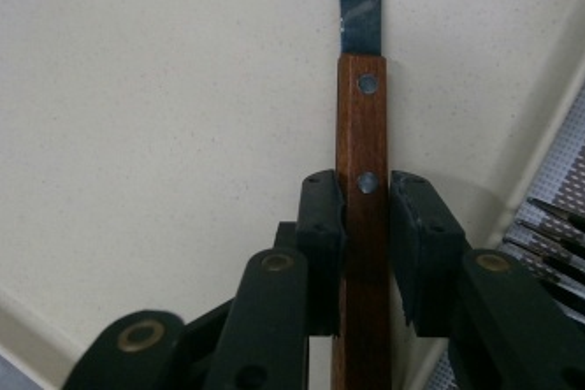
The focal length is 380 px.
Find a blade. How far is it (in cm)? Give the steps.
Position in the image: (352, 30)
Edge pixels: (341, 12), (380, 12)
Size in pixels = 380 - 341 = 39 px
Actual size ≈ 1.2 cm
Depth = focal length * actual size / size in pixels = 380 * 1.2 / 39 = 11.7 cm
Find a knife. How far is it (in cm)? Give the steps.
Position in the image: (362, 341)
Edge pixels: (339, 179), (387, 179)
Size in pixels = 387 - 339 = 48 px
Actual size ≈ 1.2 cm
Depth = focal length * actual size / size in pixels = 380 * 1.2 / 48 = 9.5 cm
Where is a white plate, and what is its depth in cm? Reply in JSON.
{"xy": [148, 76], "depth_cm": 13.6}
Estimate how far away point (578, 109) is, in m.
0.106
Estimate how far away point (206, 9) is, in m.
0.129
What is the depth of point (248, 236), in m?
0.129
